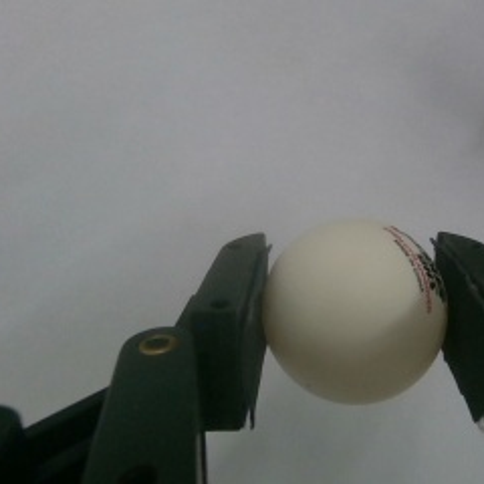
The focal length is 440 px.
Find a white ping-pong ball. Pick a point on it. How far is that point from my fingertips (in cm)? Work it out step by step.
Where the fingertips would meet: pixel (346, 271), depth ≈ 11.4 cm
White ping-pong ball: pixel (353, 291), depth ≈ 7.4 cm
Ahead = object depth - fingertip depth = 7.4 - 11.4 = -4.0 cm
Right of the fingertips ≈ -0.2 cm
Down from the fingertips ≈ 0.1 cm
Straight-line distance = sqrt(ahead^2 + right^2 + down^2) = sqrt((-4.0)^2 + (-0.2)^2 + 0.1^2) = 4.0 cm
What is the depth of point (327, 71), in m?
0.268
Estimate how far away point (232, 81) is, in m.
0.237
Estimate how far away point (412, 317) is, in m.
0.074
